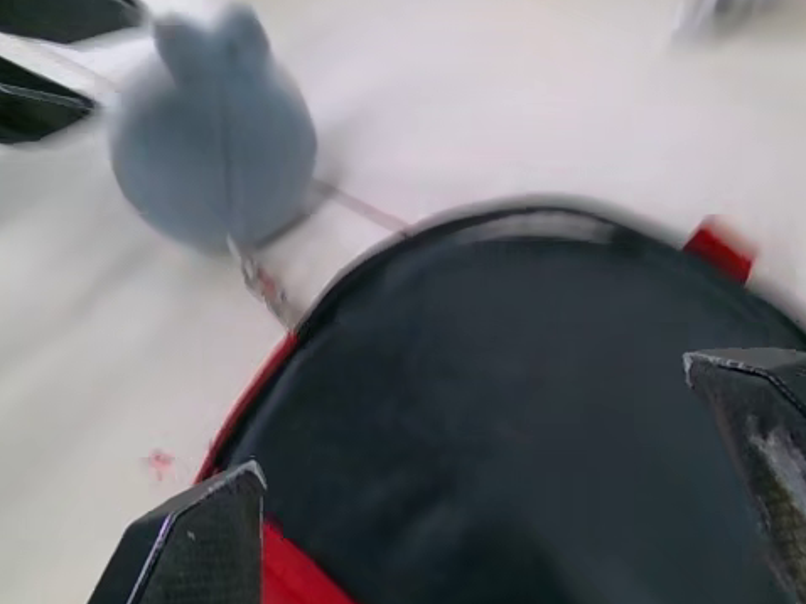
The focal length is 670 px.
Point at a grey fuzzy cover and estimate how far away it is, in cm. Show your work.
Position in the image: (213, 137)
Edge pixels: (116, 179), (296, 89)
Size in pixels = sqrt((296 - 116)^2 + (179 - 89)^2) = 201 px
Actual size: about 8.4 cm
Depth = focal length * actual size / size in pixels = 670 * 8.4 / 201 = 28.0 cm
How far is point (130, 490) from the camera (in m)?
0.24
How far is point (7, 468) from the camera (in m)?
0.26
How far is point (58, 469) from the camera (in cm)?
25.3
